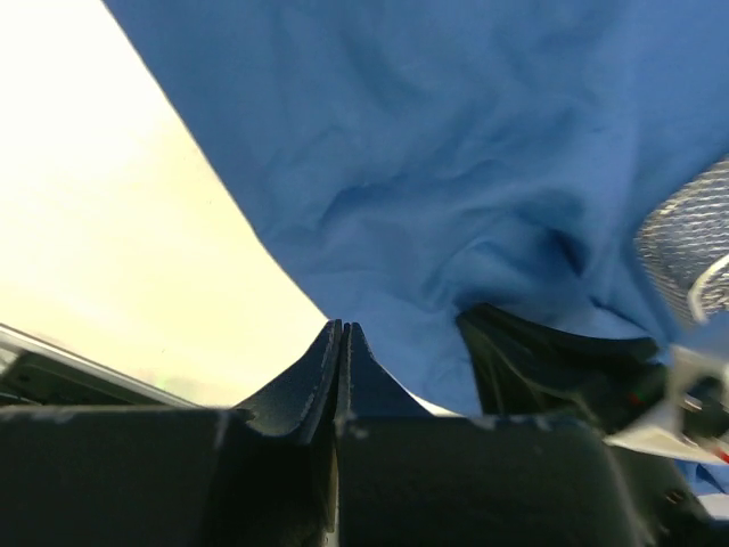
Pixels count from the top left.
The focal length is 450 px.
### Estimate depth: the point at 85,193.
About 228 mm.

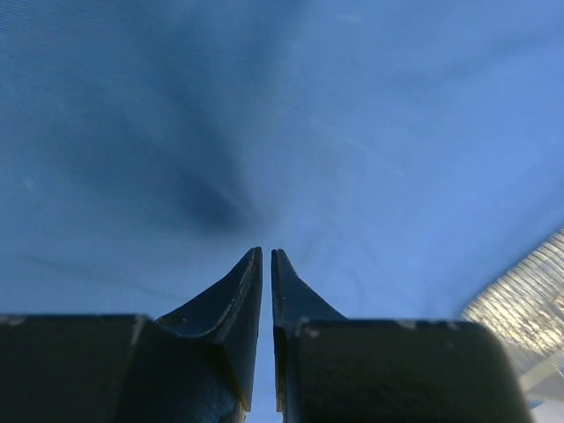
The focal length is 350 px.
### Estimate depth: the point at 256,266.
About 127 mm.

